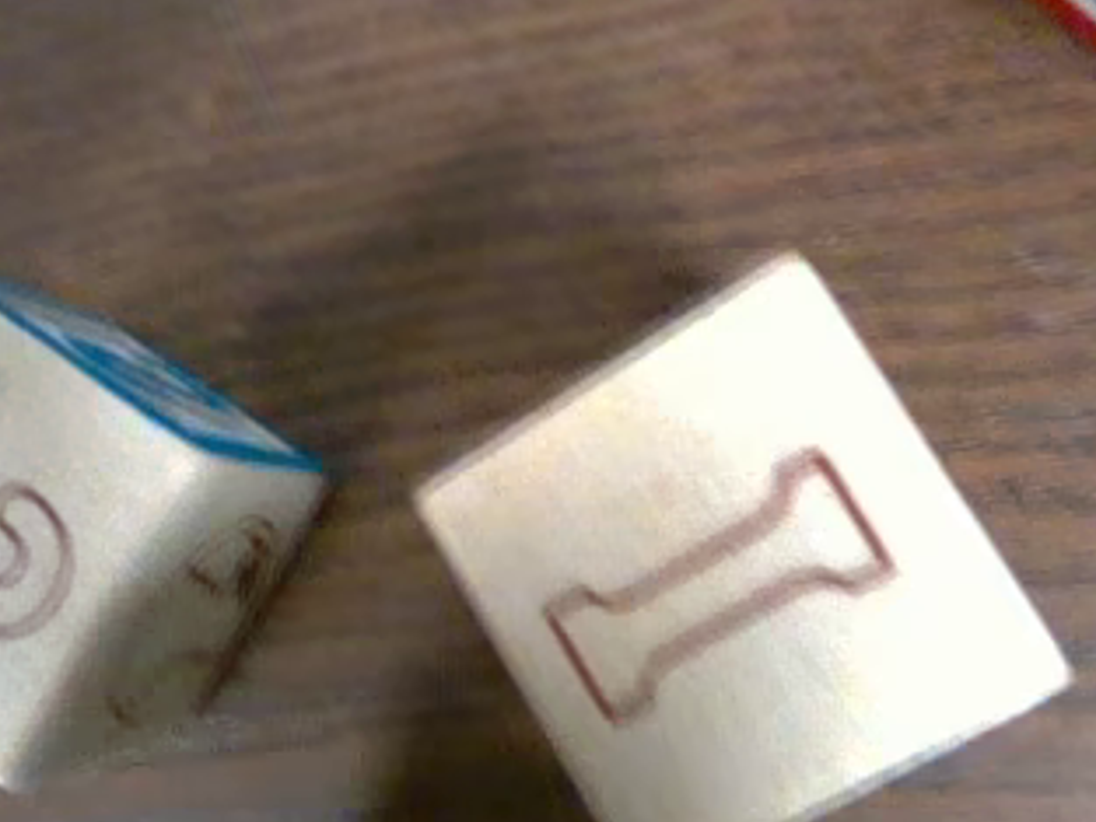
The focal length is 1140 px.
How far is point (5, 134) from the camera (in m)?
0.12
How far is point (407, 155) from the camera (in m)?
0.11
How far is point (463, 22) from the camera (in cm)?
10.8
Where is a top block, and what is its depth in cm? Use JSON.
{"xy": [740, 589], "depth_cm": 7.1}
